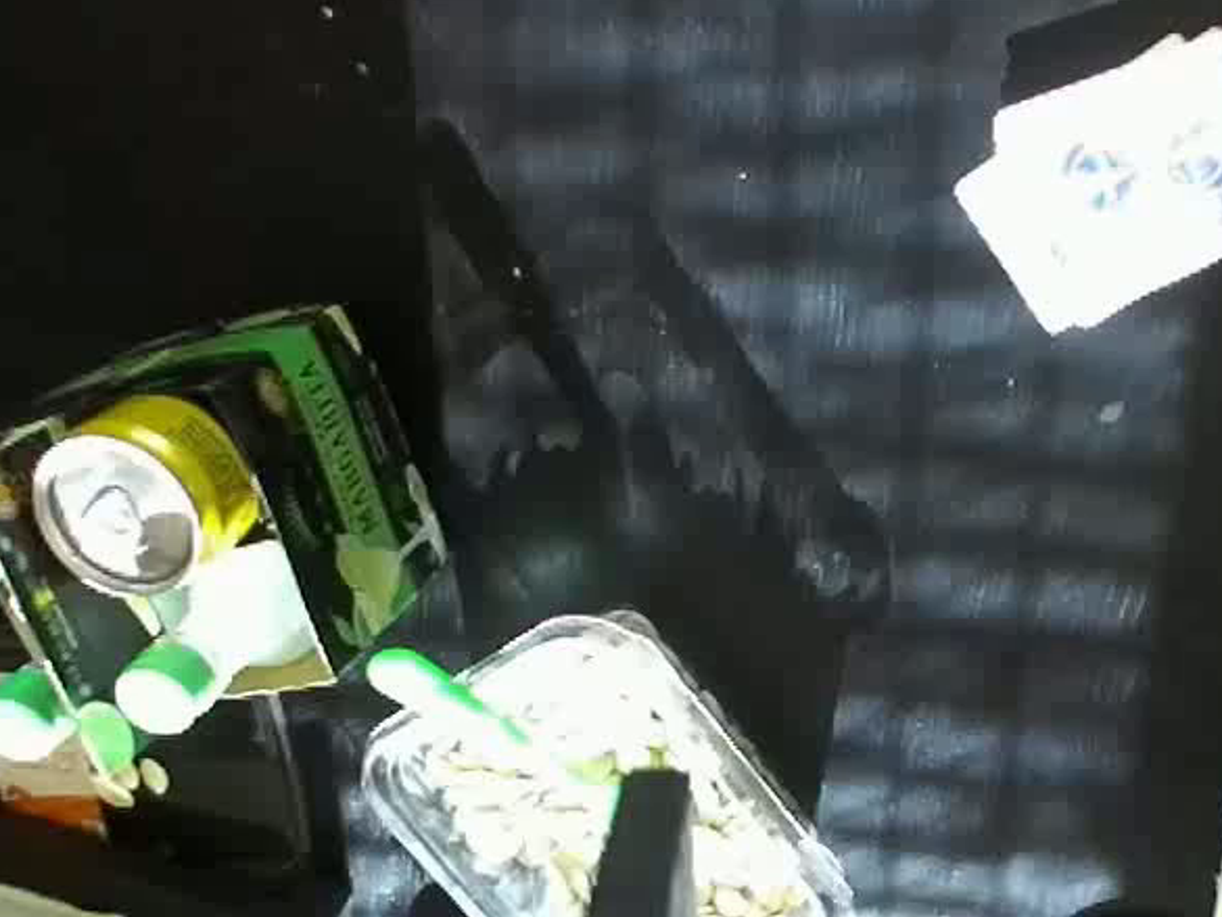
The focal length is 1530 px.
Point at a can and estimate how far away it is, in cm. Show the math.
Pixel: (143, 485)
Edges: (58, 556), (227, 433)
Apparent size = √((227 − 58)² + (556 − 433)²) = 209 px
True size ≈ 6.6 cm
Distance = focal length × true size / apparent size = 1530 × 6.6 / 209 = 48.3 cm
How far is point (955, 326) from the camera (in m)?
0.562
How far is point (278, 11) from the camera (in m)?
0.548
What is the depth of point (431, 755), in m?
0.638
